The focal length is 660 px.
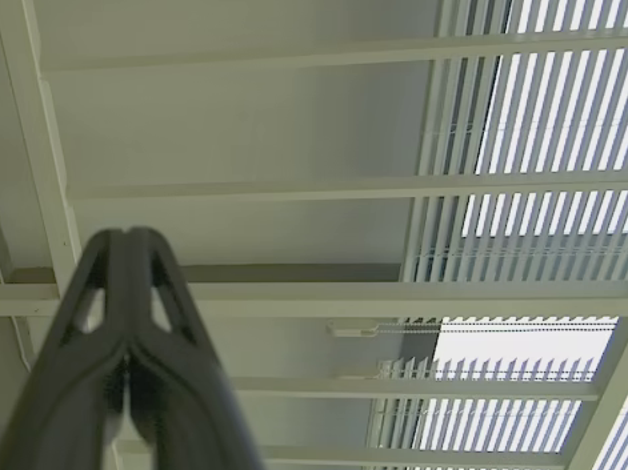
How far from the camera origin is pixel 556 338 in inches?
47.39

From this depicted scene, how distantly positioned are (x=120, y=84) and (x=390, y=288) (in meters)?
0.51

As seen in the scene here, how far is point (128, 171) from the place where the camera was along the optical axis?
1.08 meters

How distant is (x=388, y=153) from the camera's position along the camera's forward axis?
112.8 cm

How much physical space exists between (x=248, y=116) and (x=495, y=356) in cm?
57.1

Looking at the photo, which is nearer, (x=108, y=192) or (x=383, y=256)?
(x=108, y=192)

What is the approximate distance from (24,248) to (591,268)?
35.48 inches

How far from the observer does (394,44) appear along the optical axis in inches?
30.68

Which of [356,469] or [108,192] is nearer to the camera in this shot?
[108,192]

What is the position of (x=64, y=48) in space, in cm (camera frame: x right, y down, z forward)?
(-36.9, -28.9, 93.1)

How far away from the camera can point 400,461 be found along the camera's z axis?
49.41 inches

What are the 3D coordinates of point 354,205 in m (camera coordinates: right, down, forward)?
(0.060, -0.049, 1.147)

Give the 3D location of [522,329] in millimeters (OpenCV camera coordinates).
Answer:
(316, 150, 1186)

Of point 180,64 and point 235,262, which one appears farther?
point 235,262

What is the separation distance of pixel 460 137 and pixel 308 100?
0.22 m

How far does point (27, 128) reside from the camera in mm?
738

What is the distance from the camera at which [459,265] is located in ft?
3.62

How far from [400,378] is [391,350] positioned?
0.194 ft

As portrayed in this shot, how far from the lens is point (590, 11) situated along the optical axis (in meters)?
0.95

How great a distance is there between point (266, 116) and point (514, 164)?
1.160 feet

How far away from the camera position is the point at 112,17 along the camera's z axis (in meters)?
0.92
